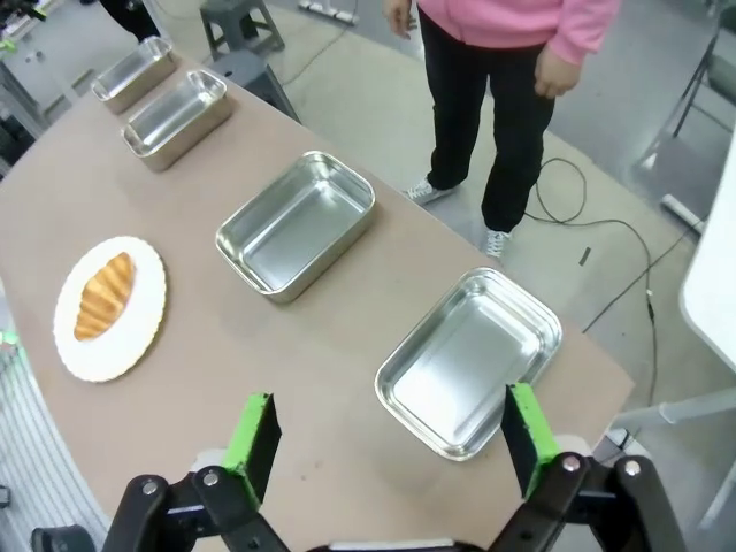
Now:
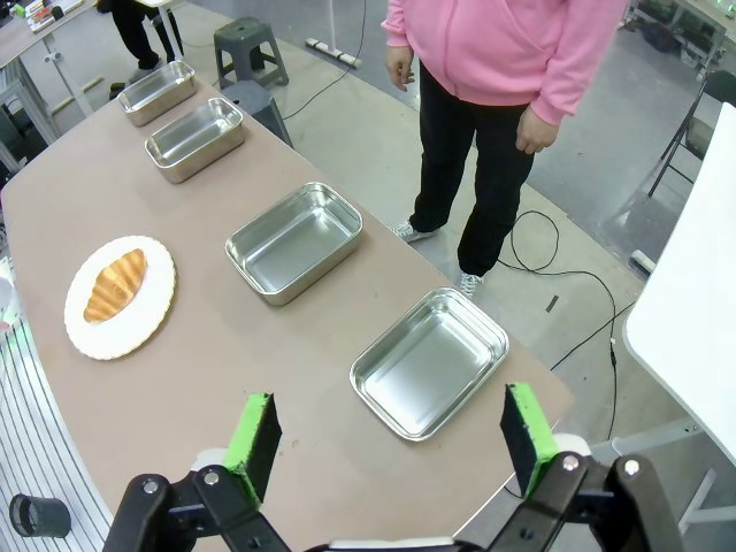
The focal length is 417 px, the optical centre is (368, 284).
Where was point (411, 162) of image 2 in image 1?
[421, 115]
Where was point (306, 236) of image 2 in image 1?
[311, 216]
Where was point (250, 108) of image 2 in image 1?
[242, 78]
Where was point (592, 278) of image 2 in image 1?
[624, 227]
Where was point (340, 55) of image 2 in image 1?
[336, 14]
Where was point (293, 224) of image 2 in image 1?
[294, 204]
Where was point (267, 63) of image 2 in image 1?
[260, 30]
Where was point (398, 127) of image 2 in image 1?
[405, 81]
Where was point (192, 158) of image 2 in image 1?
[173, 140]
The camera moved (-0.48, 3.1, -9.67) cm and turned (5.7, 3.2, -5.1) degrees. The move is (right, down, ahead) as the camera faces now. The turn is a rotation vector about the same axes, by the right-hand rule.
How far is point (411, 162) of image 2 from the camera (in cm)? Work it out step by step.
In image 1: (421, 115)
Lens distortion: too large to triangulate
Depth: about 196.8 cm
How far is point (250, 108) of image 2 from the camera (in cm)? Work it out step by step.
In image 1: (242, 78)
Lens distortion: too large to triangulate
Depth: about 151.2 cm
